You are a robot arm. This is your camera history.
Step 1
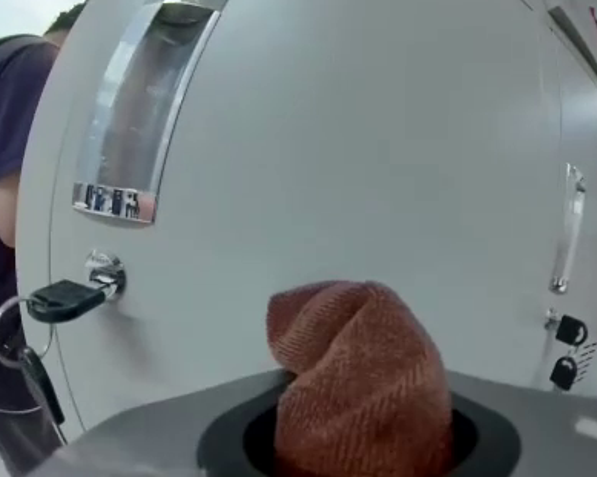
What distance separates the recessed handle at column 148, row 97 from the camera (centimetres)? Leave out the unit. 7.6
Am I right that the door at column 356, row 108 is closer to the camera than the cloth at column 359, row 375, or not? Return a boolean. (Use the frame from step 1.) False
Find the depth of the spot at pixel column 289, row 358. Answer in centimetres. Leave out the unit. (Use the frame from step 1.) 7.9
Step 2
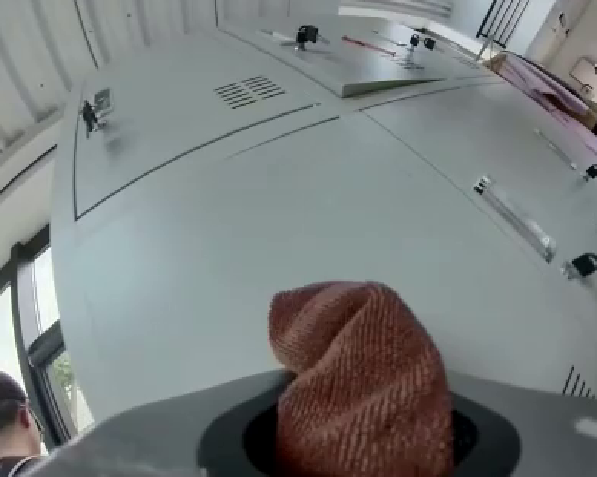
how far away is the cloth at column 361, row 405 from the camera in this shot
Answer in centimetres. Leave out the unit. 5.3
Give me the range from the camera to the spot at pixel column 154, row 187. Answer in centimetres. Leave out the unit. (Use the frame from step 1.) 8.2
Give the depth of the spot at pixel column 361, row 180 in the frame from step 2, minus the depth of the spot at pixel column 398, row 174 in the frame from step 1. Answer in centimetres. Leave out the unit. 7.3
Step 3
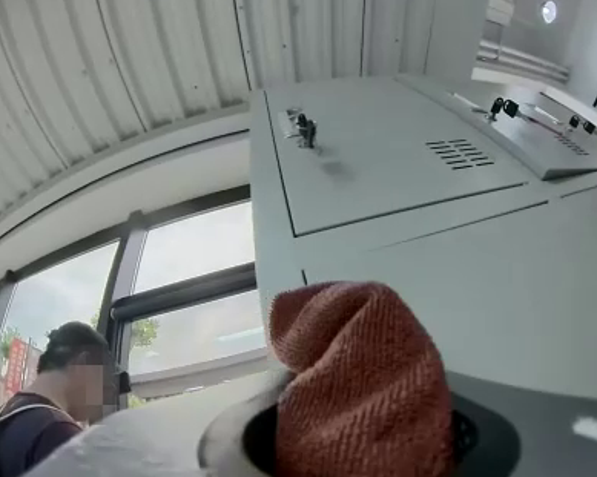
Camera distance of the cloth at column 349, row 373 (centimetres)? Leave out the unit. 6.2
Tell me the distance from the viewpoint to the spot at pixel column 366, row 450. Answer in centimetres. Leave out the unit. 4.8
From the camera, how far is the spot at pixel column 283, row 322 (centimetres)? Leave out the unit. 8.7
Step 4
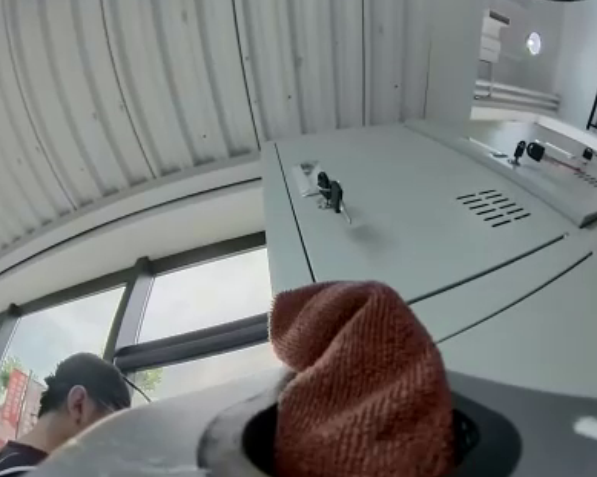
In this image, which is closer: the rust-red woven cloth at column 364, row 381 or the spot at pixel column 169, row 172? rust-red woven cloth at column 364, row 381
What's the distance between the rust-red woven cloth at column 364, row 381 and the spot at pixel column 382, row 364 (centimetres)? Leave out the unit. 0.8
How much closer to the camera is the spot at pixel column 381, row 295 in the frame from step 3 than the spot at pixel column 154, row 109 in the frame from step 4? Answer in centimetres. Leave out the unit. 117.4
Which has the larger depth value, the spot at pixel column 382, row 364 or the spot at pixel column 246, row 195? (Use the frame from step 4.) spot at pixel column 246, row 195
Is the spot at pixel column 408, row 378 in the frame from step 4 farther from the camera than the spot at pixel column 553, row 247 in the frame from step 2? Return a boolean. False
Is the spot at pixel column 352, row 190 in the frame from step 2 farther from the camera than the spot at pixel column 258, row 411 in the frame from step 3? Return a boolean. True
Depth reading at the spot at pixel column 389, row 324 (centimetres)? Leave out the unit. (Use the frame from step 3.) 6.7
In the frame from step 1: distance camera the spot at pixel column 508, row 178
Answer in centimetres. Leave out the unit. 9.1
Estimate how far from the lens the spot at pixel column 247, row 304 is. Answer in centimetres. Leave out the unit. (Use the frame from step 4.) 121.2
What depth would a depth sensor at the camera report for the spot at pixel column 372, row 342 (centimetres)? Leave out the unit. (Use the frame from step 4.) 7.1
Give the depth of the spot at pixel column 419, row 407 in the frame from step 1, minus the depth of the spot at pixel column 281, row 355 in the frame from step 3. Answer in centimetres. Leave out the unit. -3.0
